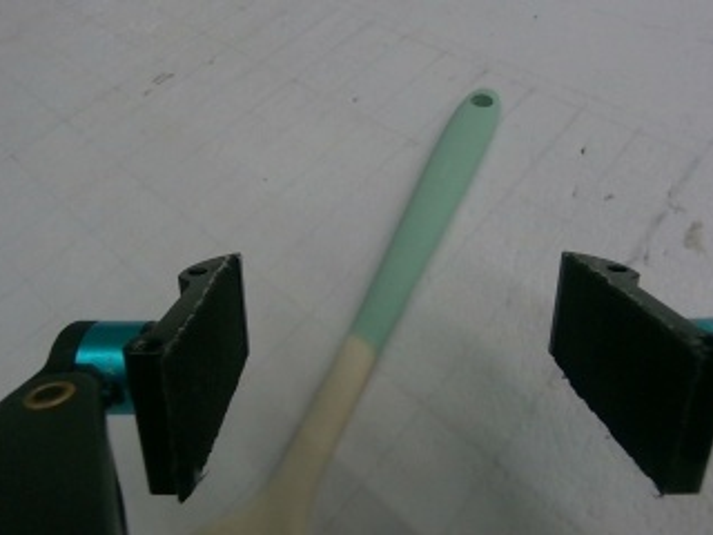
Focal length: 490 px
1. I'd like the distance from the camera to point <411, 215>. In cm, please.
I'd estimate 14.8 cm.
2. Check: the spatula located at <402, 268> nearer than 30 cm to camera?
Yes.
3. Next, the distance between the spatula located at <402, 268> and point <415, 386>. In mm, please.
34 mm
